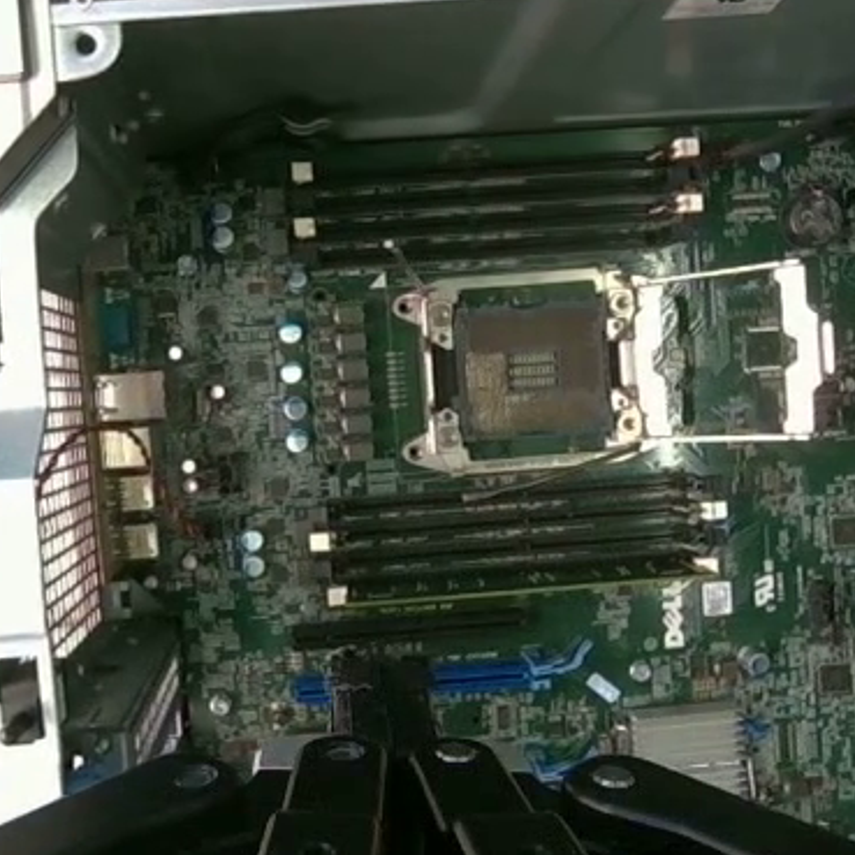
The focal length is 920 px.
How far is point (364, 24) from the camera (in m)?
0.218
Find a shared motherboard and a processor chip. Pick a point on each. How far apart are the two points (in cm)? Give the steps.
Shared motherboard: at (520, 411), depth ≈ 35.0 cm
Processor chip: at (529, 364), depth ≈ 35.0 cm
Difference across the image ≈ 1.8 cm
Depth difference = 35.0 - 35.0 = 0.0 cm
Straight-line distance = √(difference across the image² + depth difference²) = √(1.8² + 0.0²) = 1.8 cm
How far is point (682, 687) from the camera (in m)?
0.357
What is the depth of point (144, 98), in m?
0.272
